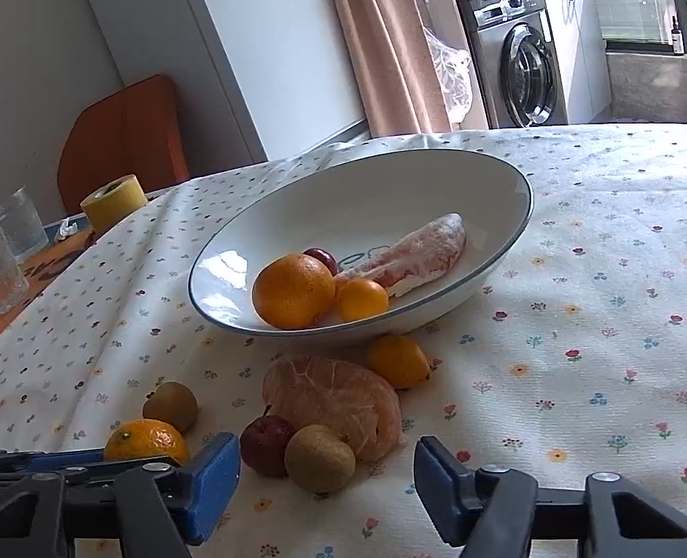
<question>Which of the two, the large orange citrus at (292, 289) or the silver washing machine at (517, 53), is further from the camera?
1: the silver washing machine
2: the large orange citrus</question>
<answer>1</answer>
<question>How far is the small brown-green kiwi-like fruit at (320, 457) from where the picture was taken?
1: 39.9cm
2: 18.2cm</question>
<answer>2</answer>
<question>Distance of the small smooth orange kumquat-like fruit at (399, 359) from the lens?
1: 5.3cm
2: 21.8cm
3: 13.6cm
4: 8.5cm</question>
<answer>2</answer>
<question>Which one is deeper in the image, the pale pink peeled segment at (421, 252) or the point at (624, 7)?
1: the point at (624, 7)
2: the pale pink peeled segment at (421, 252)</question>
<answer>1</answer>
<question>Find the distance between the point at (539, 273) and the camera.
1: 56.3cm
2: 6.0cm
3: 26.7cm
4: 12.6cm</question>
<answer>3</answer>
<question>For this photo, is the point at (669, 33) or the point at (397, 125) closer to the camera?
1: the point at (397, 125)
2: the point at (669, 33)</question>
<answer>1</answer>
